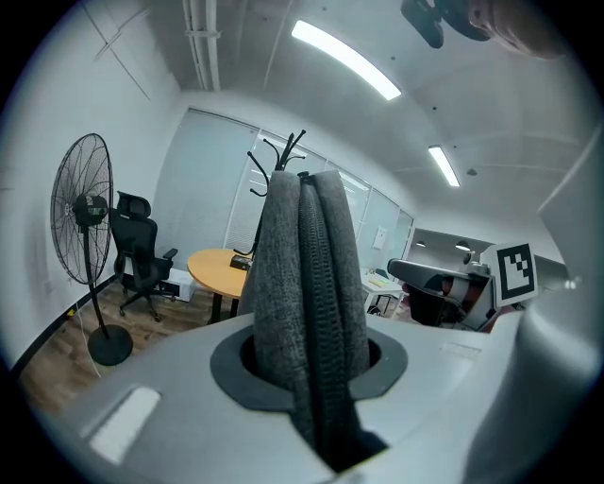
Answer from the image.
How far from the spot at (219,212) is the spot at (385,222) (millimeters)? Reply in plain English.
The Euclidean distance from the spot at (385,222) to the spot at (219,212) measures 3073 millimeters.
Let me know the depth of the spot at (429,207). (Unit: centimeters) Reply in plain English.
The camera is separated from the spot at (429,207) by 307.9 centimeters.
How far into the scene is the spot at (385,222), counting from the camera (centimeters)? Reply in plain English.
The range from the camera to the spot at (385,222) is 280.9 centimeters.
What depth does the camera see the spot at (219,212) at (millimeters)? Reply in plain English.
Measured from the camera, the spot at (219,212) is 1622 millimeters away.
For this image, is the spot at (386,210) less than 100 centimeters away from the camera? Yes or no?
no
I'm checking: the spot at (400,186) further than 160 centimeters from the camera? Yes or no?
yes
